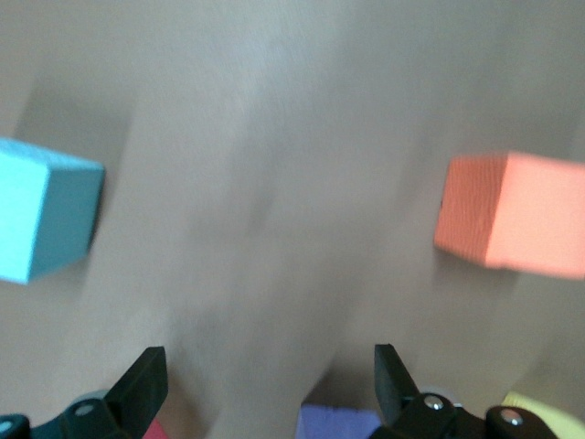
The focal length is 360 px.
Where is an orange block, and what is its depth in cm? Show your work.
Pixel: (511, 215)
Edges: (507, 268), (522, 154)
Apparent span = sqrt((522 - 507)^2 + (268 - 154)^2) = 115 px
Physical span ≈ 6.2 cm
Distance from the camera = focal length * physical span / apparent span = 360 * 6.2 / 115 = 19.4 cm
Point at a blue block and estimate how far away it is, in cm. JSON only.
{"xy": [47, 220], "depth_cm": 18.2}
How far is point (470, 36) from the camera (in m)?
0.230
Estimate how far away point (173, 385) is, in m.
0.247
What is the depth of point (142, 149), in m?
0.226
